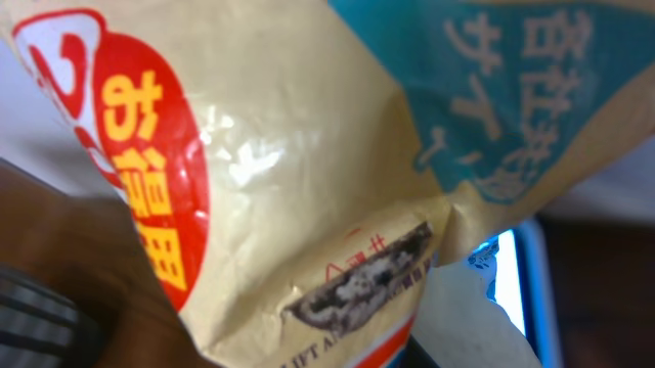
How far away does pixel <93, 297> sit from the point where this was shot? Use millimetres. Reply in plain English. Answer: The photo places pixel <93, 297> at a depth of 455 mm.
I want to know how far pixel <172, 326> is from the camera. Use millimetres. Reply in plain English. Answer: The photo places pixel <172, 326> at a depth of 363 mm.
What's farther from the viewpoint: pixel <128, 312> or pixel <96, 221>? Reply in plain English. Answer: Depth comparison of pixel <128, 312> and pixel <96, 221>: the farther is pixel <96, 221>.
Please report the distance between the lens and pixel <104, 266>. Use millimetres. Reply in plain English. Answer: The z-distance from the camera to pixel <104, 266> is 489 mm.
